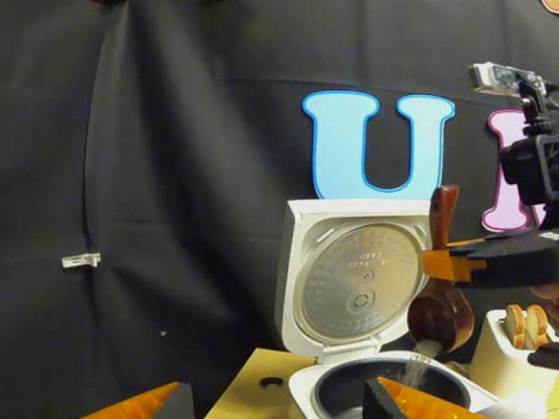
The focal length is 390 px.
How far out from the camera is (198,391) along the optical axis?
90.3 centimetres

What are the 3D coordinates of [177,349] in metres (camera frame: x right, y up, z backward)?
(-0.253, -0.400, -0.884)

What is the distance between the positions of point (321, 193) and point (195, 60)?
450 millimetres

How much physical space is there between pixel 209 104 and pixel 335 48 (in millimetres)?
317

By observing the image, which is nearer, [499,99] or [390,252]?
[390,252]

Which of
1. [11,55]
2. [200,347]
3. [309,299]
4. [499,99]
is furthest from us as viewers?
[200,347]

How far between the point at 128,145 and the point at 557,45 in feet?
3.611

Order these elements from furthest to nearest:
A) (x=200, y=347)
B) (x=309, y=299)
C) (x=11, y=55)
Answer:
1. (x=200, y=347)
2. (x=11, y=55)
3. (x=309, y=299)

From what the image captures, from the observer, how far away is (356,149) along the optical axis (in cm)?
79.6

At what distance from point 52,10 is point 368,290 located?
2.904ft

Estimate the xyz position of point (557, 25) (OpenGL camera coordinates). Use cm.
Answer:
(71.6, 53.1, -68.8)

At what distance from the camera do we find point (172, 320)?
87.5 cm

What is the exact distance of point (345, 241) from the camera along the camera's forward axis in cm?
47.1

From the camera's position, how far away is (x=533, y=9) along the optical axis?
696 millimetres

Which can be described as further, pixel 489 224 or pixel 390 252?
pixel 489 224

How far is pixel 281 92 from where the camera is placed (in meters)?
0.806

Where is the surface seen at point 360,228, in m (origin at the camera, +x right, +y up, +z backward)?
(0.100, -0.026, -0.467)

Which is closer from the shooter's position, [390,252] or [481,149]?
[390,252]

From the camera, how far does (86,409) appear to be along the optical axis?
30.72 inches

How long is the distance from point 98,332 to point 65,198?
398 millimetres

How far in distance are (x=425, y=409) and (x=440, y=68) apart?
2.748 feet

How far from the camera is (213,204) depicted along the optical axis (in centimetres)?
82.8

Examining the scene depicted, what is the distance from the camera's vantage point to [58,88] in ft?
2.306
